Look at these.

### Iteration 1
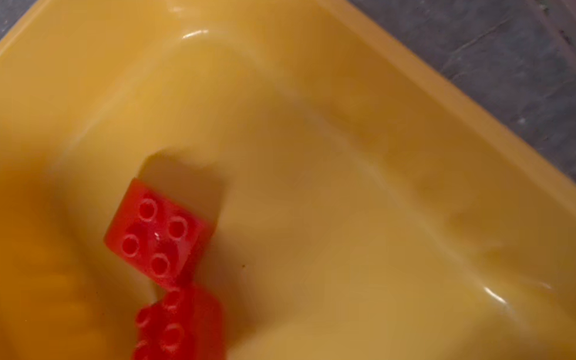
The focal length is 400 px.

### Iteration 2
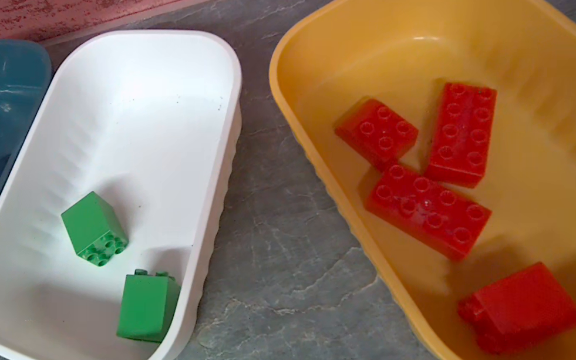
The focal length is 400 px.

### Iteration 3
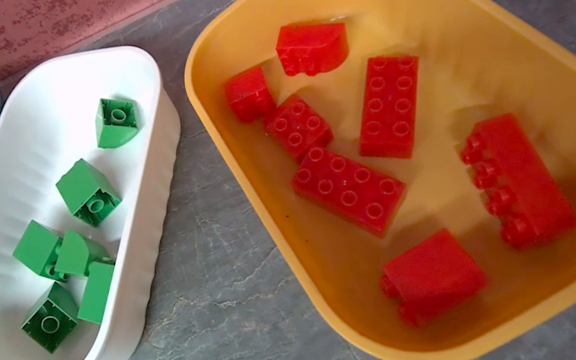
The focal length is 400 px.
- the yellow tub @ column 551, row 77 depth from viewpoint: 0.24 m
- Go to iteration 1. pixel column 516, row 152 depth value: 0.12 m
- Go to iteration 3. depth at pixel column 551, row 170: 0.27 m
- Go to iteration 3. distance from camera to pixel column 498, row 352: 0.24 m
